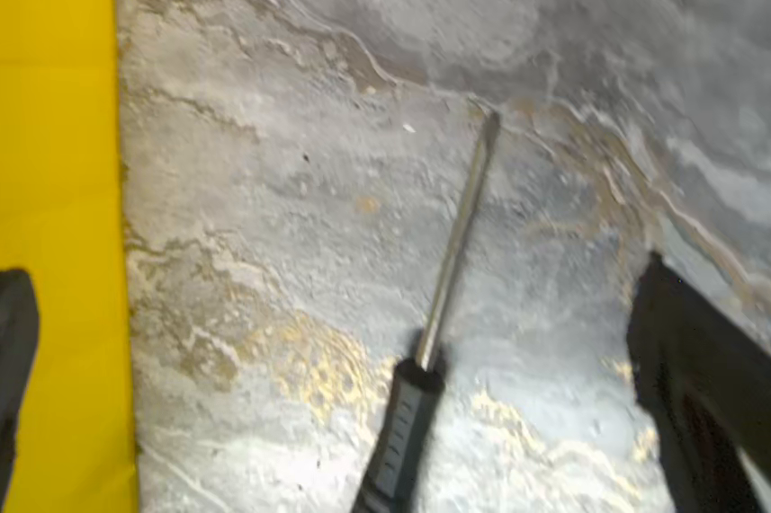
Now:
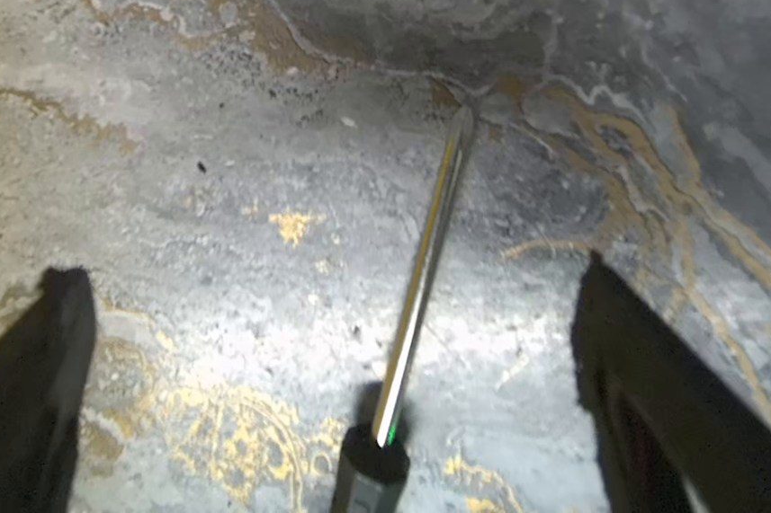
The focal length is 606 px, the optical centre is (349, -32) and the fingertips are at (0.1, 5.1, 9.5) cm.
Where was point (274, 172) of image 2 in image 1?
[356, 163]
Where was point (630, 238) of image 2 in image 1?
[613, 224]
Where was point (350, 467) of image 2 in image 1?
[399, 379]
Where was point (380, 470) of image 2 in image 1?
[421, 381]
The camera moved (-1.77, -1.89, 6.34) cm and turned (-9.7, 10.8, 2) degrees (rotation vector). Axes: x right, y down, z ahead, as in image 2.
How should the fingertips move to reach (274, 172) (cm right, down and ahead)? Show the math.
Match in image 1: (356, 163)
Lens distortion: small
Without the rotation = (356, 163) rotated by (9.7, -10.8, -2) degrees = (247, 58)
Parallax in y = 58 - 172 = -114 px
Pixels from centre = 58 - (-32) = 90 px
Depth = (focal length * move down - pixels from centre * move ahead) / parallax = (606 * (-1.89) - 90 * 6.34) / (-114) = (-1145.34 - 570.6) / (-114) = -1715.94 / (-114) = 15.1 cm
Right of the camera ~ -1.9 cm
Down from the camera ~ 4.8 cm
Offset = (right, down, depth) - fingertips = (-1.9, 4.8, 15.1) - (0.1, 5.1, 9.5) = (-2.0, -0.3, 5.6) cm
Between the fingers? no
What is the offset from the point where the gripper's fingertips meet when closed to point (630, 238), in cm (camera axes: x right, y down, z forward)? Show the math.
Match in image 1: (613, 224)
Lens distortion: small
Without the rotation = (613, 224) rotated by (9.7, -10.8, -2) degrees = (482, 92)
Parallax in x = 482 - 630 = -148 px
Pixels from centre = 482 - 349 = 133 px
Depth = (focal length * move right - pixels from centre * move ahead) / parallax = (606 * (-1.77) - 133 * 6.34) / (-148) = (-1072.62 - 843.22) / (-148) = -1915.84 / (-148) = 12.9 cm
Right of the camera ~ 6.0 cm
Down from the camera ~ 5.4 cm
Offset = (right, down, depth) - fingertips = (6.0, 5.4, 12.9) - (0.1, 5.1, 9.5) = (5.9, 0.3, 3.4) cm
Between the fingers? no
